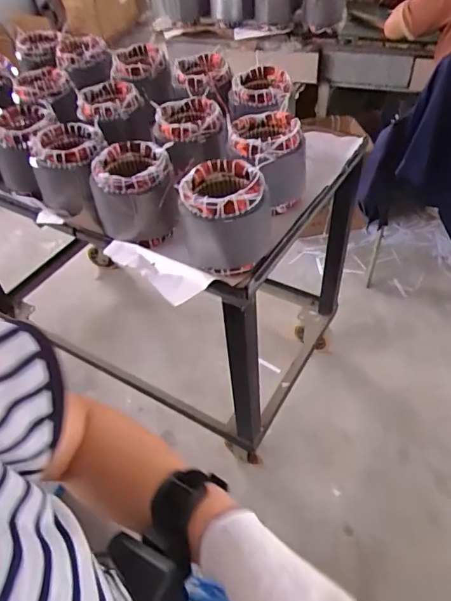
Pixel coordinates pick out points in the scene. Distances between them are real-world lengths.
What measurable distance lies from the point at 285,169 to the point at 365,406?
97.1cm

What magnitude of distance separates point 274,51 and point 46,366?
80.97 inches

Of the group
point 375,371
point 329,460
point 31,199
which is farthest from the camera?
point 375,371

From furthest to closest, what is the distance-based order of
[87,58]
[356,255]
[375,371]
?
[356,255], [375,371], [87,58]

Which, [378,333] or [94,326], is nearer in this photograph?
[378,333]

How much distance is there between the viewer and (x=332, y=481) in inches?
55.45

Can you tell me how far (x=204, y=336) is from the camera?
6.120ft

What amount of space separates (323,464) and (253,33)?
1719mm

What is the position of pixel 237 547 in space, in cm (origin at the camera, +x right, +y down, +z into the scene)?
(0.7, 15.7, 29.1)

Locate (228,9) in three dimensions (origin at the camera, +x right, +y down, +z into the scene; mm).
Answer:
(12, -1221, 1923)

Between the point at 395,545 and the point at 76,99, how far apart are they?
4.659 feet

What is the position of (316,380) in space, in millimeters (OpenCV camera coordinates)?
(330, 289, 1661)

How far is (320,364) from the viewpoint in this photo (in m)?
1.70

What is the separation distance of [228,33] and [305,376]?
144.2 cm

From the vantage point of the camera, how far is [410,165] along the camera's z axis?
1607 millimetres

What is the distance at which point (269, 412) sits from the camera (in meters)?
1.39

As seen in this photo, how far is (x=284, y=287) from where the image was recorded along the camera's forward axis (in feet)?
5.64

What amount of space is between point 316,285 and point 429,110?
2.586 ft

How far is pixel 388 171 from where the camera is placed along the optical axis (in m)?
1.71

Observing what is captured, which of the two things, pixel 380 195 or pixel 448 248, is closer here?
pixel 380 195

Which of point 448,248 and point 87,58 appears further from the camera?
point 448,248

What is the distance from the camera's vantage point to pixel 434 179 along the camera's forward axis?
5.268ft

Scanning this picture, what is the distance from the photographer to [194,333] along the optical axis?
6.223 ft
